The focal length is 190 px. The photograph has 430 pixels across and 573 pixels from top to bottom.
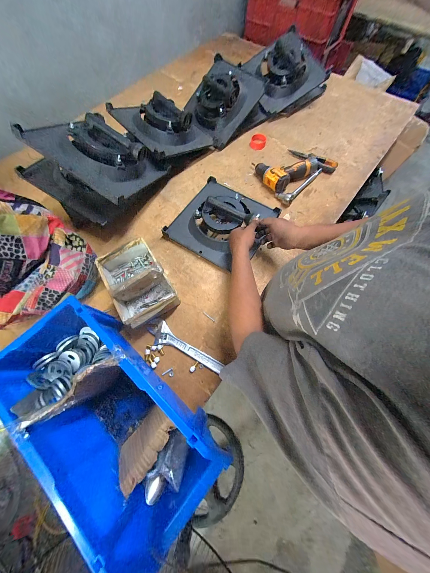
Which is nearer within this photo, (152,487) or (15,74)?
(152,487)

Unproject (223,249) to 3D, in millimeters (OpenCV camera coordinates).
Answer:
(27, -119, 605)

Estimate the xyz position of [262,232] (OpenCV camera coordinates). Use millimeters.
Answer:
(145, -165, 582)

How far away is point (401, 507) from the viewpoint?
0.334 feet

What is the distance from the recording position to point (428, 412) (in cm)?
11.1

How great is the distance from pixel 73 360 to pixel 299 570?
154.3 centimetres

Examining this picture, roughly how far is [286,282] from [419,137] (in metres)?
1.616

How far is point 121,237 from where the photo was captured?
2.122 feet

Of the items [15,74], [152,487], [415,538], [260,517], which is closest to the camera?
[415,538]

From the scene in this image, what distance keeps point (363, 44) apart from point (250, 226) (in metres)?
2.549

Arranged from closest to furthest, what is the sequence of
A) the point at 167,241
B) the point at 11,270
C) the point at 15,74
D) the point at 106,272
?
1. the point at 11,270
2. the point at 106,272
3. the point at 167,241
4. the point at 15,74

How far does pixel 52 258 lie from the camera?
1.598 feet

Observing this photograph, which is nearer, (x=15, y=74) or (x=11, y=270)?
(x=11, y=270)

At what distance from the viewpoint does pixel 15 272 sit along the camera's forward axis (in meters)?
0.436

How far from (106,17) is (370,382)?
1.585 metres

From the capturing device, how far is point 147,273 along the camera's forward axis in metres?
0.501

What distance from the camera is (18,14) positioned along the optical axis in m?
0.655

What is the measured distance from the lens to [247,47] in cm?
118.8

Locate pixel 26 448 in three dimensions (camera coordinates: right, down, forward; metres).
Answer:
(-0.298, 0.257, 0.299)

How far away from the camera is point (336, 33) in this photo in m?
1.165

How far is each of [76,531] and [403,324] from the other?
0.494 meters

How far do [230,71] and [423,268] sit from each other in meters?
1.054

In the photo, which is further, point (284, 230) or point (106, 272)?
point (106, 272)
